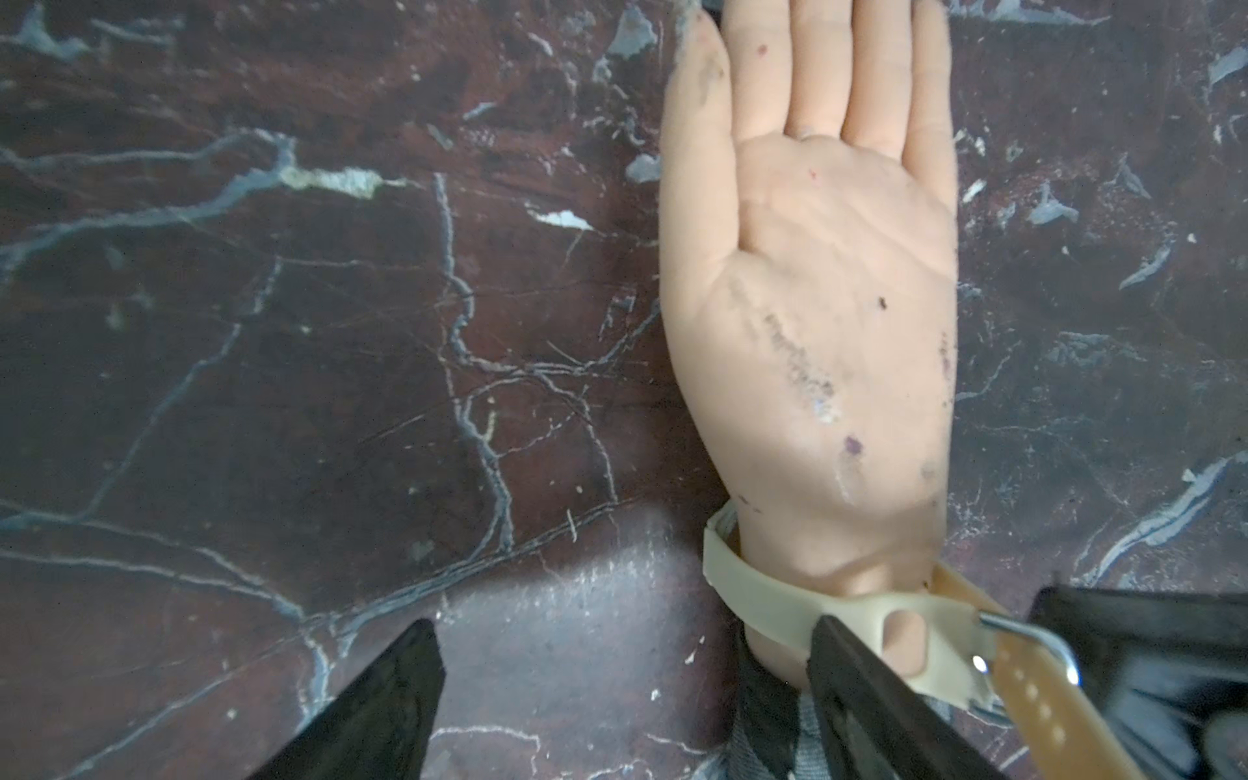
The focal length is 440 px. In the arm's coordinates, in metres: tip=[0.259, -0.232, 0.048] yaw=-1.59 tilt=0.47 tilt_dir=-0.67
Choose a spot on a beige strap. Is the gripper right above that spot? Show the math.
Beige strap: pixel (1072, 743)
Going straight down, the gripper lands at: (587, 560)
Error right in the image: about 0.056 m
Error up in the image: about 0.002 m
Image right, in the arm's axes = (cos(yaw), sin(yaw)) = (cos(-1.59), sin(-1.59)) = (-0.019, -1.000)
Image up, in the arm's axes = (-sin(yaw), cos(yaw)) = (1.000, -0.019)
Move = error right * image right + error up * image up = 0.056 * (-0.019, -1.000) + 0.002 * (1.000, -0.019) = (0.001, -0.056) m
New position = tip + move = (0.259, -0.232) + (0.001, -0.056) = (0.260, -0.288) m
Distance to move = sqrt(0.001^2 + (-0.056)^2) = 0.056 m
Lined up (within 0.02 m)? 0.056 >= 0.02, so no
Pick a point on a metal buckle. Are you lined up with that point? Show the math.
Metal buckle: pixel (994, 621)
Going straight down, the gripper lands at: (587, 560)
Error right in the image: about 0.069 m
Error up in the image: about 0.006 m (measured parallel to the ground, though from here the point appears below the landing spot)
Image right, in the arm's axes = (cos(yaw), sin(yaw)) = (cos(-1.59), sin(-1.59)) = (-0.019, -1.000)
Image up, in the arm's axes = (-sin(yaw), cos(yaw)) = (1.000, -0.019)
Move = error right * image right + error up * image up = 0.069 * (-0.019, -1.000) + 0.006 * (1.000, -0.019) = (0.005, -0.069) m
New position = tip + move = (0.259, -0.232) + (0.005, -0.069) = (0.264, -0.301) m
Distance to move = sqrt(0.005^2 + (-0.069)^2) = 0.069 m
Lined up (within 0.02 m)? 0.069 >= 0.02, so no
